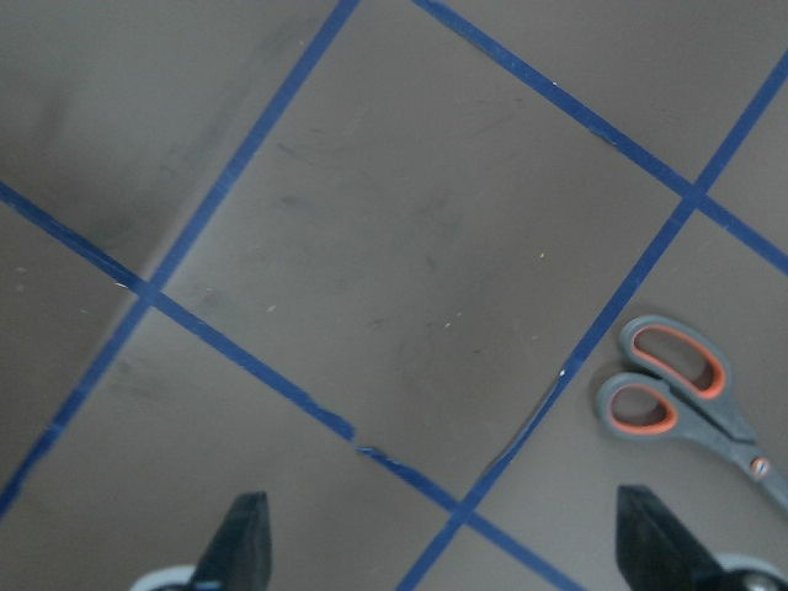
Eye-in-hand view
The lateral move that lines the hand up with the scissors at [693, 411] is 17.1 centimeters right.
By my estimate, the scissors at [693, 411] are 35.4 centimeters from the camera.
